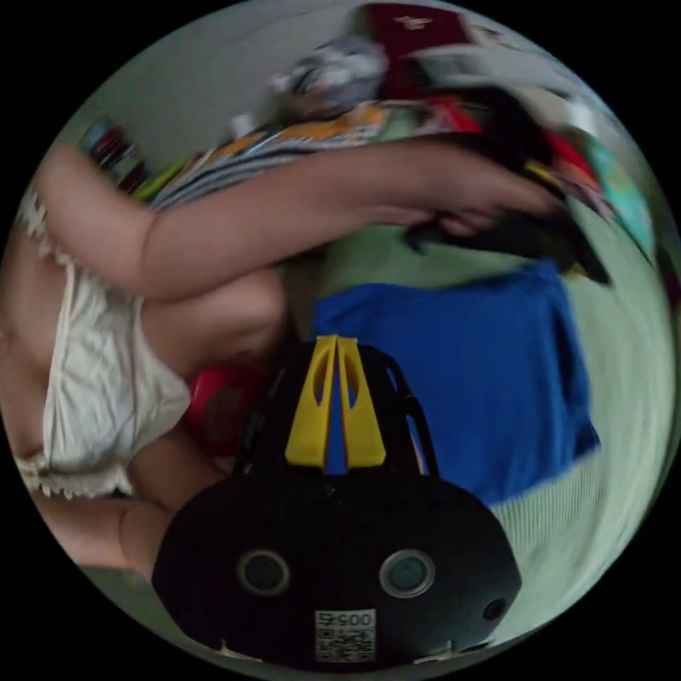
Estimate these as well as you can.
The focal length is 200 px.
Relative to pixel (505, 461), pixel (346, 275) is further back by 12 cm.
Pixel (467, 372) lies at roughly 17 cm from the camera.
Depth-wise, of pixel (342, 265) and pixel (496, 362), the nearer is pixel (496, 362).
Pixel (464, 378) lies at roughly 17 cm from the camera.
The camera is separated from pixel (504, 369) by 16 cm.
